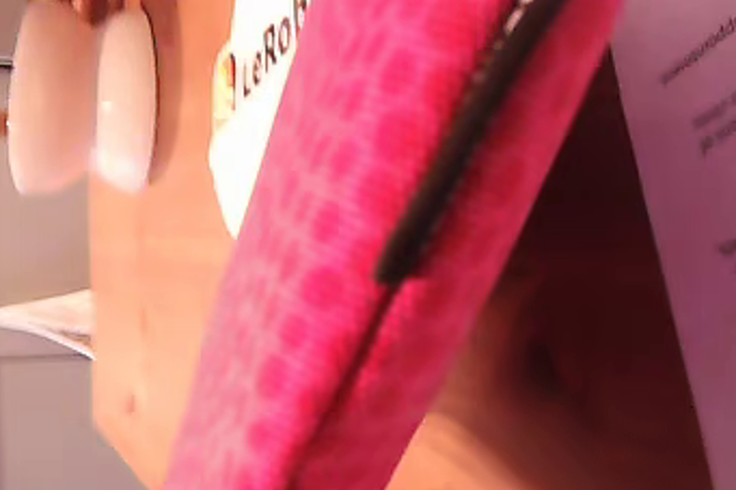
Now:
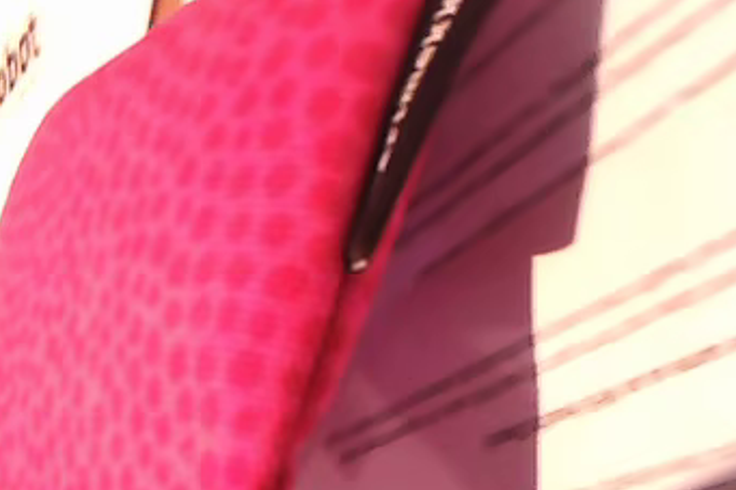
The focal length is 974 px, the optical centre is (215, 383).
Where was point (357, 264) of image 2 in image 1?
moved
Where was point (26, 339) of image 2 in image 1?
hidden
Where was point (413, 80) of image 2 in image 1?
moved
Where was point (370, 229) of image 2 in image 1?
moved
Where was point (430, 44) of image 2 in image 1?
moved
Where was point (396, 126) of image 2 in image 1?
moved
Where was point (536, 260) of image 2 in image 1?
out of view
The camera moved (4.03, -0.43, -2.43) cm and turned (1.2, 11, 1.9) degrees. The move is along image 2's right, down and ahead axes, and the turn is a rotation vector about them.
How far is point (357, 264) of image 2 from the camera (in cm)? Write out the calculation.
Match in image 1: it moved, so can't triangulate
Depth by eye ≈ 13.0 cm
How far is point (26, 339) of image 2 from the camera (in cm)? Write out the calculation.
Match in image 1: hidden, so can't triangulate
Depth by eye ≈ 21.0 cm
